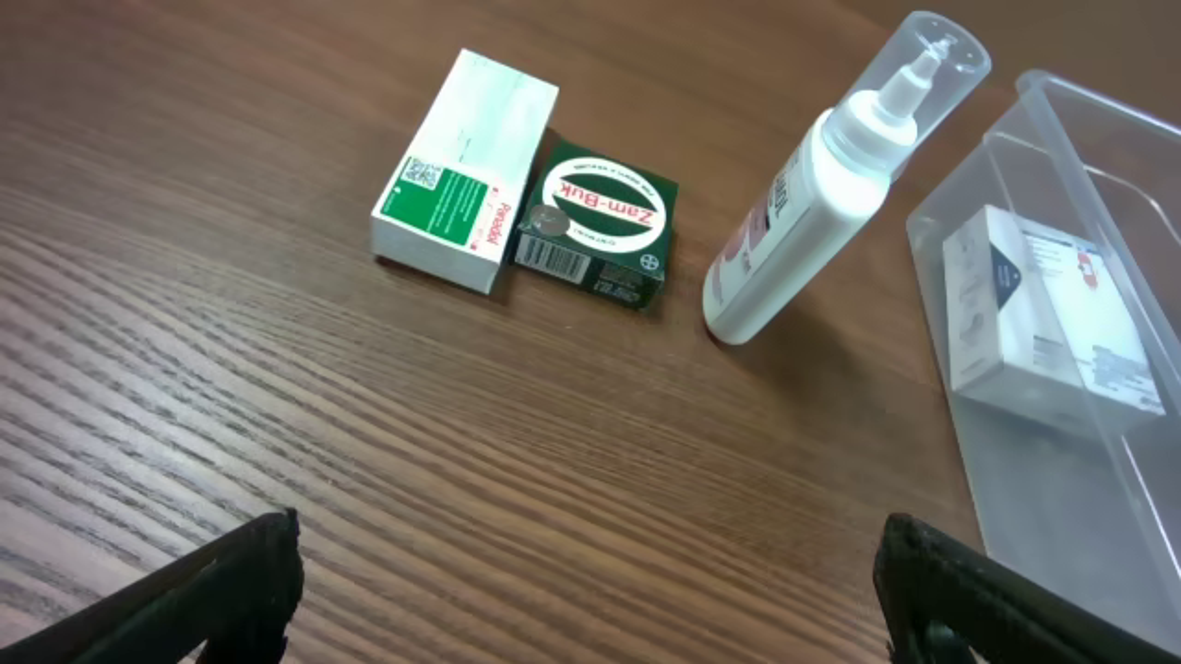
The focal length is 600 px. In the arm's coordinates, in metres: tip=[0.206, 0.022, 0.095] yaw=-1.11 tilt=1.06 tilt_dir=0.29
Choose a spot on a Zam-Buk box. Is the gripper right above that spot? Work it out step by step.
Zam-Buk box: pixel (595, 233)
Where the gripper would land: (480, 629)
Error right in the picture ≈ 0.029 m
Error up in the picture ≈ 0.150 m
Picture right, in the arm's axes = (cos(yaw), sin(yaw)) = (cos(-1.11), sin(-1.11)) = (0.445, -0.896)
Picture up, in the arm's axes = (-sin(yaw), cos(yaw)) = (0.896, 0.445)
Move = error right × picture right + error up × picture up = 0.029 × (0.445, -0.896) + 0.150 × (0.896, 0.445) = (0.147, 0.041) m
Target = tip + move = (0.206, 0.022) + (0.147, 0.041) = (0.353, 0.063) m
Length of the move = √(0.147² + 0.041²) = 0.153 m
Lined up (within 0.02 m)? 0.153 ≥ 0.02, so no
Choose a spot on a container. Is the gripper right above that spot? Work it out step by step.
Container: pixel (1108, 535)
Where the gripper would land: (480, 629)
Error right in the picture ≈ 0.202 m
Error up in the picture ≈ 0.031 m
Picture right, in the arm's axes = (cos(yaw), sin(yaw)) = (cos(-1.11), sin(-1.11)) = (0.445, -0.896)
Picture up, in the arm's axes = (-sin(yaw), cos(yaw)) = (0.896, 0.445)
Move = error right × picture right + error up × picture up = 0.202 × (0.445, -0.896) + 0.031 × (0.896, 0.445) = (0.118, -0.167) m
Target = tip + move = (0.206, 0.022) + (0.118, -0.167) = (0.324, -0.145) m
Length of the move = √(0.118² + (-0.167)²) = 0.204 m
Lined up (within 0.02 m)? 0.204 ≥ 0.02, so no
